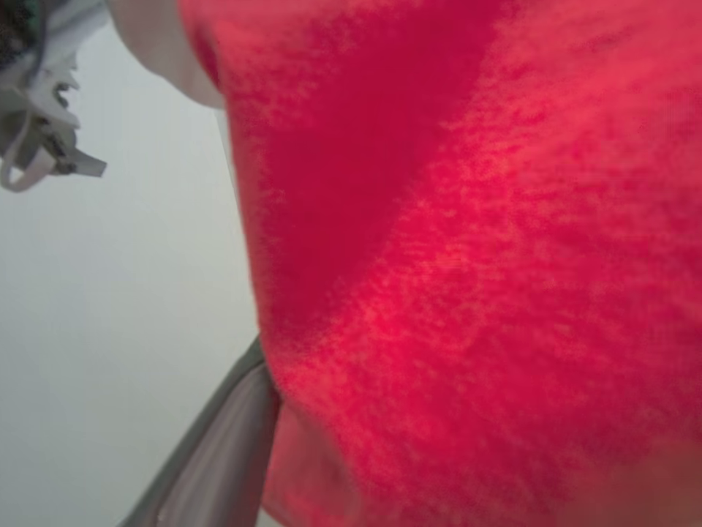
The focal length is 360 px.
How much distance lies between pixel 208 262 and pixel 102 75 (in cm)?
32.1

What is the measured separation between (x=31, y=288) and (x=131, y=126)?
27.9cm

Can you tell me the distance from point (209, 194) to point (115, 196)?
0.159 meters

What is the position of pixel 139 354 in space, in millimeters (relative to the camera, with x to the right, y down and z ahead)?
(-345, 148, 586)

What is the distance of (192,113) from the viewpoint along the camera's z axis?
656 mm

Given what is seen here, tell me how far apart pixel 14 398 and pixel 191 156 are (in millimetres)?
453

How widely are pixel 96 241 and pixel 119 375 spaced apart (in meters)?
0.211

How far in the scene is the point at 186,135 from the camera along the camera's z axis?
64.9 centimetres

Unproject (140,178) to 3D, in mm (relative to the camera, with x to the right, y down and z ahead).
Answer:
(-332, -134, 586)

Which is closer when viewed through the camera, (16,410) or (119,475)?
(16,410)

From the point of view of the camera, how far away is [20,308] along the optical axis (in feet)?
1.639

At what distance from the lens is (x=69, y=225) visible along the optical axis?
0.524 metres

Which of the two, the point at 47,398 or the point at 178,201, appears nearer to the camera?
the point at 47,398

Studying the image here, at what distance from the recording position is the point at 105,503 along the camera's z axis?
1.779 feet

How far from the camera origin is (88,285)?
0.533 m

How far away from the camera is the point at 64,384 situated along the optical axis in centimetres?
52.0

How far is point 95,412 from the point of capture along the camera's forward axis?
53.8cm

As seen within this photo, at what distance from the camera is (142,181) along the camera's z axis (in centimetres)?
58.9

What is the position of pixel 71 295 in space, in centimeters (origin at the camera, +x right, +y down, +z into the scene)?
(-40.7, 4.6, 52.9)

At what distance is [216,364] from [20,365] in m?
0.293
